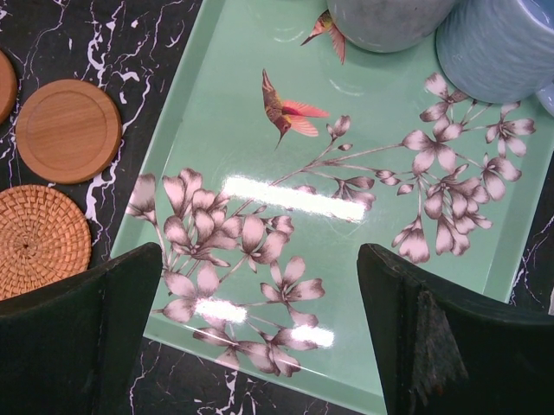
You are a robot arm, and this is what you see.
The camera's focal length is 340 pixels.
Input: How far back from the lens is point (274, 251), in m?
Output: 0.281 m.
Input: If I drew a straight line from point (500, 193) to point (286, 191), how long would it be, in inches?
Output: I get 7.0 in.
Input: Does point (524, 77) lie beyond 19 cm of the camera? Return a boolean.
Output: True
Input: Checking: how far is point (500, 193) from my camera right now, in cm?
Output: The camera is 28.2 cm from point (500, 193).
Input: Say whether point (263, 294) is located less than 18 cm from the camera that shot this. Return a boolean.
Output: False
